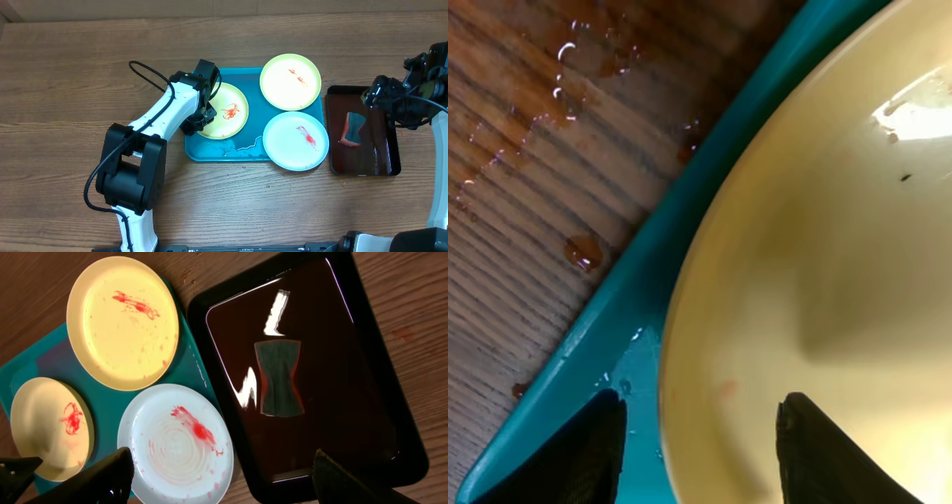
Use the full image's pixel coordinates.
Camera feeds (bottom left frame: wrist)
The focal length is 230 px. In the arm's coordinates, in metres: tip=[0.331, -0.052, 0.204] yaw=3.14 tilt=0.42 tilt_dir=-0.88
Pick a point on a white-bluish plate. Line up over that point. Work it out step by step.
White-bluish plate: at (175, 448)
Spot straight below the gripper: (266, 387)
Error right in the image ~ -0.128 m
Error up in the image ~ -0.094 m
Image right, in the arm's axes = (cos(yaw), sin(yaw)) = (cos(3.14), sin(3.14)) = (-1.000, 0.002)
Image up, in the arm's axes = (-sin(yaw), cos(yaw)) = (-0.002, -1.000)
Move = error right * image right + error up * image up = -0.128 * (-1.000, 0.002) + (-0.094) * (-0.002, -1.000) = (0.128, 0.094) m
New position = tip + move = (0.331, -0.052) + (0.128, 0.094) = (0.459, 0.042) m
Distance to move = sqrt(0.128**2 + 0.094**2) = 0.159 m
Lined up before the move (within 0.02 m)? 0.159 >= 0.02, so no
